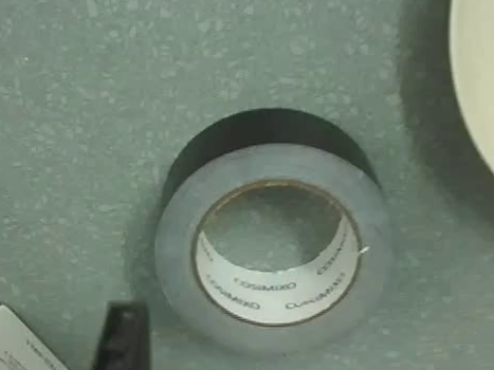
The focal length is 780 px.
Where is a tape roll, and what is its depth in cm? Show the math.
Position in the image: (269, 313)
Edge pixels: (274, 109), (274, 353)
Size in the image = 353 - 109 = 244 px
True size ≈ 12.5 cm
Depth = focal length * true size / size in the image = 780 * 12.5 / 244 = 40.0 cm
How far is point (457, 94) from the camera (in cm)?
38.9
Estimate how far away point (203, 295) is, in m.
0.388
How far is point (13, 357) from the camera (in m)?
0.435
